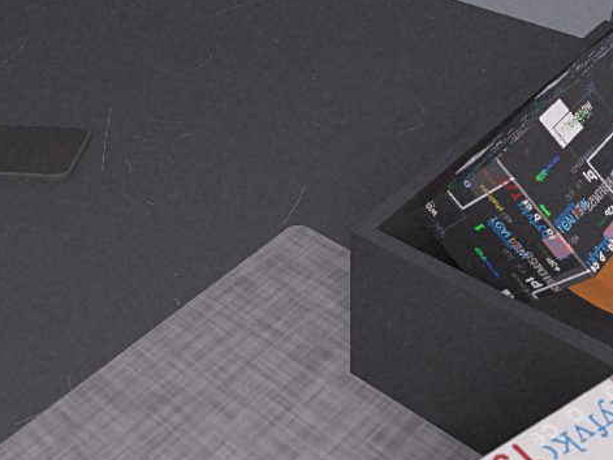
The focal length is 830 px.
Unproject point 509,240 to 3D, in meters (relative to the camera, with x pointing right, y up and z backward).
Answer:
(0.100, -0.005, -0.415)

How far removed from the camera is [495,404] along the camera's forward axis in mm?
449

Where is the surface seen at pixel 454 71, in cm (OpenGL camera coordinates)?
(14.2, 15.2, -80.8)

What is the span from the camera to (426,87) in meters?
0.787

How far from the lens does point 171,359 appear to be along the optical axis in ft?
1.791

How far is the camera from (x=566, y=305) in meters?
0.566

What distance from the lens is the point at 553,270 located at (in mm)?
407

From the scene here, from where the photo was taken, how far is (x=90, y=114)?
777mm

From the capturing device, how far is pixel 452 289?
0.423m

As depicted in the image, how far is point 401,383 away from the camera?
0.500m

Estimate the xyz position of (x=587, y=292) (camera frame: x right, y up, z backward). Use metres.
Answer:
(0.154, -0.034, -0.463)

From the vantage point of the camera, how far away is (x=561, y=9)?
220.5 centimetres
